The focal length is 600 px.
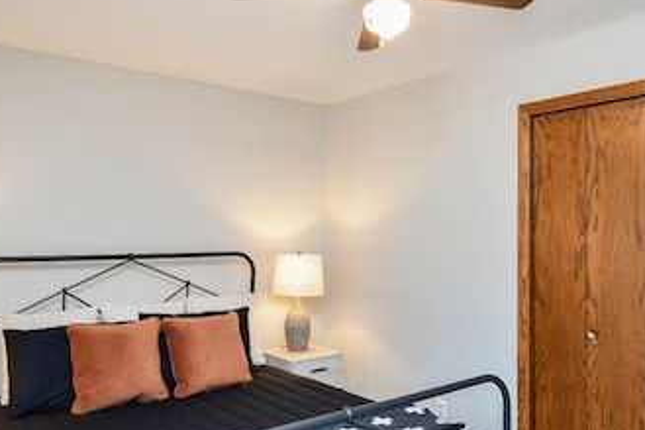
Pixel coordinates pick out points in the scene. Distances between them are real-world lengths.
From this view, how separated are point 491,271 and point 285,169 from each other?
5.85 ft

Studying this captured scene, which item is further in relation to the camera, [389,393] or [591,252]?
[389,393]

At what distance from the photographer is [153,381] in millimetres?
3050

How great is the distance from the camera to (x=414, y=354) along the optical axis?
389 cm

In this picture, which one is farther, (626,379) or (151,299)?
(151,299)

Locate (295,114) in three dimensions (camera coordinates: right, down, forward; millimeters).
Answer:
(-190, -743, 4564)

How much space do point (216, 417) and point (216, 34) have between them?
1.86 metres

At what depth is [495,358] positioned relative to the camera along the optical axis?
336 cm

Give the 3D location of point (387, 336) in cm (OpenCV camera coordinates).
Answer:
(46, 84, 411)

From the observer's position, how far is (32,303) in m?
3.49

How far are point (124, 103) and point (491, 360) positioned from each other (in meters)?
2.68

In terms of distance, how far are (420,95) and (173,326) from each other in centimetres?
206

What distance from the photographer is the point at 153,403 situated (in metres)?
3.01

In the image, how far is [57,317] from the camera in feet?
10.7

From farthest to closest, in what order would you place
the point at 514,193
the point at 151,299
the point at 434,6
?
the point at 151,299 > the point at 514,193 > the point at 434,6

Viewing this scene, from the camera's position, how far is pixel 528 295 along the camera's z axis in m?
3.16

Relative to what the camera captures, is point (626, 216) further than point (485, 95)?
No

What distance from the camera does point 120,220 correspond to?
379 centimetres

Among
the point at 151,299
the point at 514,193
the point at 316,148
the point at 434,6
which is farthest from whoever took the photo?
the point at 316,148

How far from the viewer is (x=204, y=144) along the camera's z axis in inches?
162

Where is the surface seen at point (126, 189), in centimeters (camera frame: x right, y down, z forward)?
(-118, -15, 381)

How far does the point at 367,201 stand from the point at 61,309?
6.71 ft

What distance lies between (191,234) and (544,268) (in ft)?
7.34
